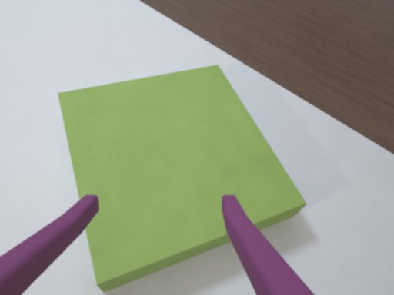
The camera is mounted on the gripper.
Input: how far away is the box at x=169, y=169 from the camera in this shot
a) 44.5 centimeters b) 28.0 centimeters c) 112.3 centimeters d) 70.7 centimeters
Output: b
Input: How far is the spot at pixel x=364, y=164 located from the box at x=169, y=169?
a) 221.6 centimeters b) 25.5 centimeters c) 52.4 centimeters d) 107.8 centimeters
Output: b
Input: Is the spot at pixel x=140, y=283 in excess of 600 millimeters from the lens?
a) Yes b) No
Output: b
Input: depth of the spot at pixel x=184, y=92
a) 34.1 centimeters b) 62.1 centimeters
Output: a
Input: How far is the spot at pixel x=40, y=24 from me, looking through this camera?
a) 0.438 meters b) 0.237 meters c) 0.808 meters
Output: a
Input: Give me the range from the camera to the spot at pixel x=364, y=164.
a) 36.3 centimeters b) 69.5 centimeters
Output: a
